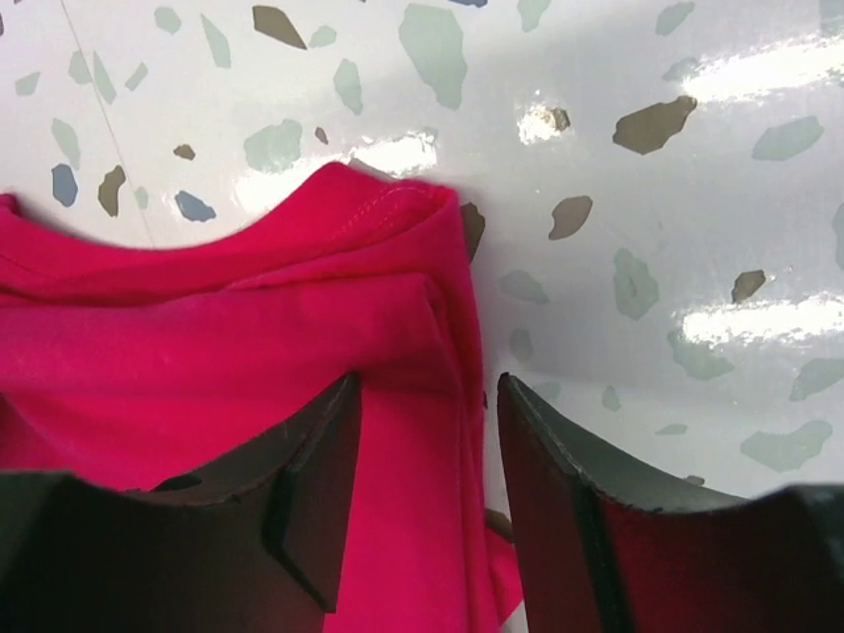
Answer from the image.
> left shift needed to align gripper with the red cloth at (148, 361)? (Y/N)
Y.
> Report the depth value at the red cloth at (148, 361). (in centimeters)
16.0
